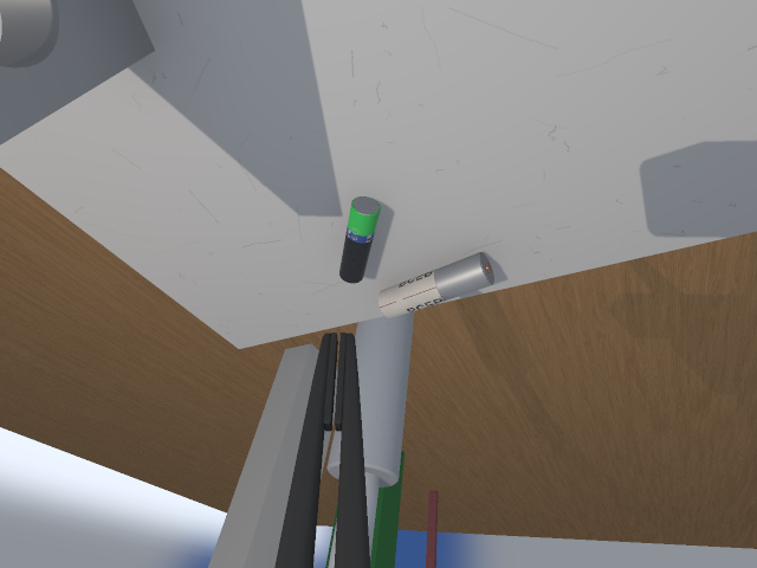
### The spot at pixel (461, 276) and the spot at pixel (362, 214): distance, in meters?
~0.061 meters.

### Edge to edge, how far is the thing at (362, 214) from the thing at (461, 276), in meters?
~0.016 meters.

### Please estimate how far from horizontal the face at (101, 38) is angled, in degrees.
~90 degrees.

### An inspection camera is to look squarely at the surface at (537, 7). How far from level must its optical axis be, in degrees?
~90 degrees.

